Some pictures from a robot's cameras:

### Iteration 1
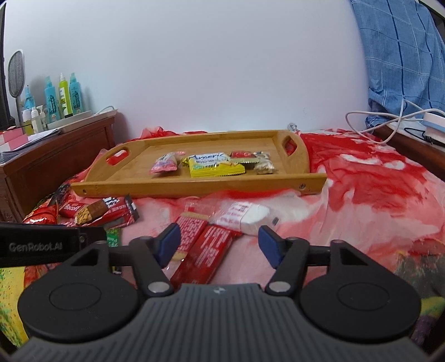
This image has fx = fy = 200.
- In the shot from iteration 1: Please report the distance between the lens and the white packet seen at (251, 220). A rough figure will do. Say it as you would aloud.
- Nineteen centimetres.
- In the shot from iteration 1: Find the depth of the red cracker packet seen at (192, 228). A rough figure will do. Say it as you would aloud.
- Twenty-one centimetres.

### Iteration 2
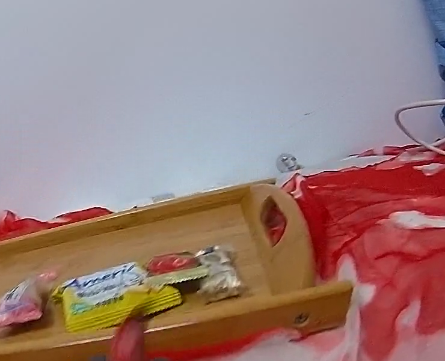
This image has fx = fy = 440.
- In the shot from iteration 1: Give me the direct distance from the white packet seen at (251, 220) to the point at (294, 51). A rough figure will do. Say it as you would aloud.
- Sixty-five centimetres.
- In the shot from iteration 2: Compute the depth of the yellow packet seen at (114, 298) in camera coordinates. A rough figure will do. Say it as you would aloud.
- Twenty-seven centimetres.
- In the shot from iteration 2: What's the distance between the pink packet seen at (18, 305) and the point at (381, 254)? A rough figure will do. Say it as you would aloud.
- Twenty-seven centimetres.
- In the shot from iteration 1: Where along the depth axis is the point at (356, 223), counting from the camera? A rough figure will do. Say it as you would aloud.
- Eighteen centimetres.
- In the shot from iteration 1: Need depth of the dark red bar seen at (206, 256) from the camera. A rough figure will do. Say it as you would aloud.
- Seventeen centimetres.
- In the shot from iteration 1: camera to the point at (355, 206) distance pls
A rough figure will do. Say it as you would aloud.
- Twenty-one centimetres.
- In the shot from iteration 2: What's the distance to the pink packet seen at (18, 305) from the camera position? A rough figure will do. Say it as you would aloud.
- Twenty-nine centimetres.
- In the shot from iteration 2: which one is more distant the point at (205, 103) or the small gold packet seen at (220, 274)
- The point at (205, 103).
